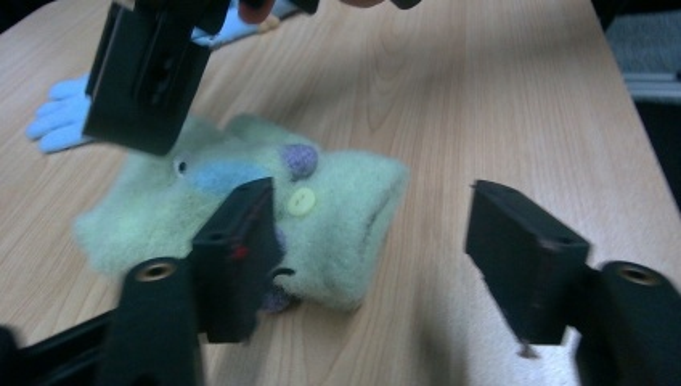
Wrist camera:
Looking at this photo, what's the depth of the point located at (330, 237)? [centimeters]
11.9 centimeters

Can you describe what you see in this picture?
My black gripper fingers are over a wood-grain table, near a fuzzy pale green fabric item with blue and purple patches and a button, with light blue glove-like items behind it.

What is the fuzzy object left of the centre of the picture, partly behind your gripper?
It is a soft, pale green fabric item decorated with patches and a button.

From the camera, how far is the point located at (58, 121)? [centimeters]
24.7 centimeters

